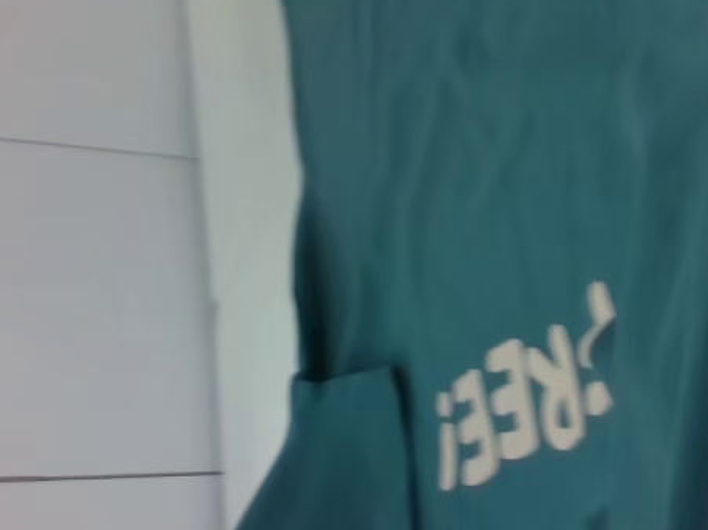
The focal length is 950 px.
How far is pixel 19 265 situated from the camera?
1091 mm

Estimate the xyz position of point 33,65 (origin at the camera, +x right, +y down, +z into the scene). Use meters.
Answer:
(-0.394, -0.246, 1.217)

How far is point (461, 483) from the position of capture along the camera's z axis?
0.463 m

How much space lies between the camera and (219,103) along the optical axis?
996 mm

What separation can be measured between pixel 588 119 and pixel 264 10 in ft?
1.724

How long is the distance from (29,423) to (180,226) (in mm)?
300

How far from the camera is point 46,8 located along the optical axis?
1.262m

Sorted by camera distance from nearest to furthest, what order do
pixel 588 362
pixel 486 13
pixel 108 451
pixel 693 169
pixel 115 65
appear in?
pixel 693 169, pixel 588 362, pixel 486 13, pixel 108 451, pixel 115 65

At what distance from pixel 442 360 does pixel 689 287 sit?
203 mm

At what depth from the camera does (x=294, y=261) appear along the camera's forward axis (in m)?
0.680

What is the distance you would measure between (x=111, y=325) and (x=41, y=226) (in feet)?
0.467

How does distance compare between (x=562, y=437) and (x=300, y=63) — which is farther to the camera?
(x=300, y=63)

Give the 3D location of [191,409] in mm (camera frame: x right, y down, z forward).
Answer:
(-183, 163, 1085)

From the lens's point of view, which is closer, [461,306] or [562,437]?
[562,437]

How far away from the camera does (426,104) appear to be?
1.683 feet

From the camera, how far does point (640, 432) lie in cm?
32.4

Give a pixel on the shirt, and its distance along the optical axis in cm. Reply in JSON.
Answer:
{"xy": [547, 220], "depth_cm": 39.6}

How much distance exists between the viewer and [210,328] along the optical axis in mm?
1063
